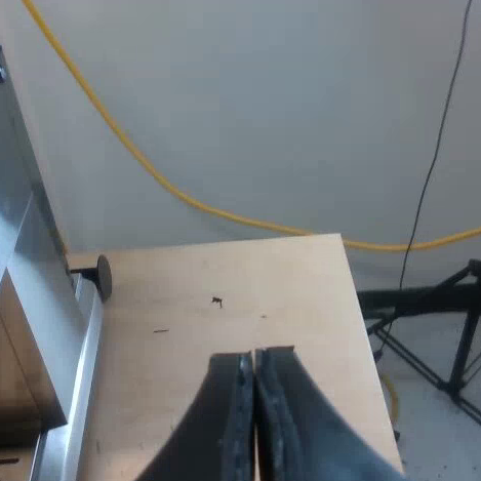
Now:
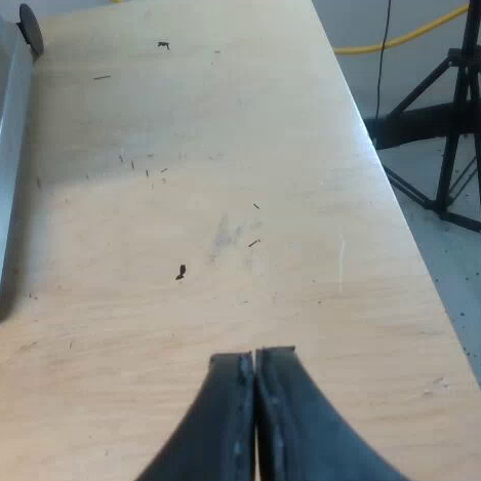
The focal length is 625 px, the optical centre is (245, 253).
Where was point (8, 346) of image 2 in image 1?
out of view
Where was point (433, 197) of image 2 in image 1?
[446, 379]
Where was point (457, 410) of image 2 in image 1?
out of view
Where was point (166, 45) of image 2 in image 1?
[219, 302]
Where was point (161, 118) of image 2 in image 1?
hidden
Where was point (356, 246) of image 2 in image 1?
out of view
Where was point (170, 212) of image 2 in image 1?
out of view
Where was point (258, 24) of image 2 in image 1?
[301, 289]
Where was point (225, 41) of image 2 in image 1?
[270, 305]
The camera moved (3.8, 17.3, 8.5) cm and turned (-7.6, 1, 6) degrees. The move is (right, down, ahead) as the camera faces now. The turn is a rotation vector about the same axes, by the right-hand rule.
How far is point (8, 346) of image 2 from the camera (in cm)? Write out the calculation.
Match in image 1: out of view, so can't triangulate
Depth ~ 41.4 cm
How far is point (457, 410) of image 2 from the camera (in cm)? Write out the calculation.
Match in image 1: out of view, so can't triangulate
Depth ~ 35.0 cm
